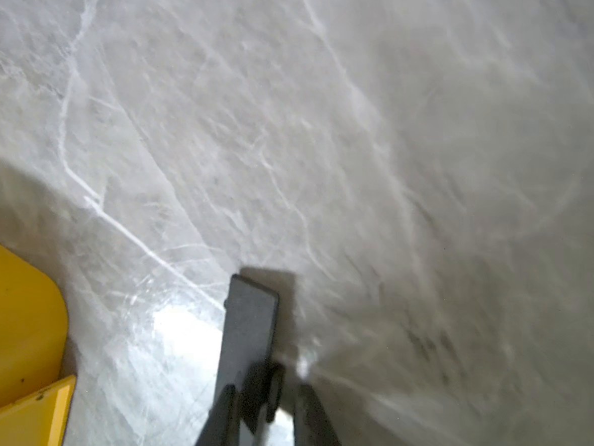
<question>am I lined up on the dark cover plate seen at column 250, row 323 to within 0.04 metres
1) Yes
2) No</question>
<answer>1</answer>
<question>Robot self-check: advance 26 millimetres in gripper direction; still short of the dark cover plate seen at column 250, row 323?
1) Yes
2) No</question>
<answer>2</answer>
